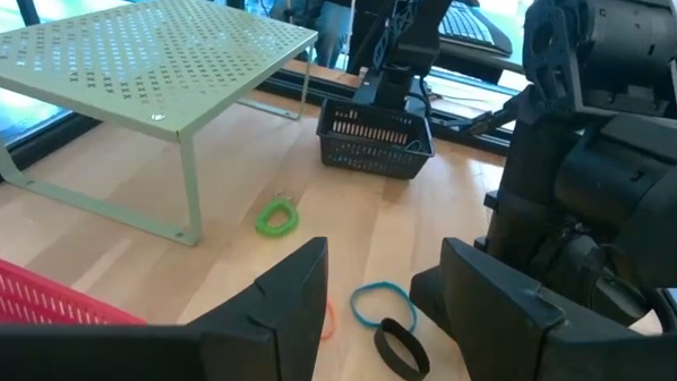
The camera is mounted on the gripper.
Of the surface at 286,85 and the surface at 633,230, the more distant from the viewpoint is the surface at 286,85.
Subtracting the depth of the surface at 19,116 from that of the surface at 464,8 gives sixty-five centimetres.
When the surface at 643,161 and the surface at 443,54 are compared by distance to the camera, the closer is the surface at 643,161.
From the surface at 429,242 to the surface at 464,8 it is ninety-four centimetres.
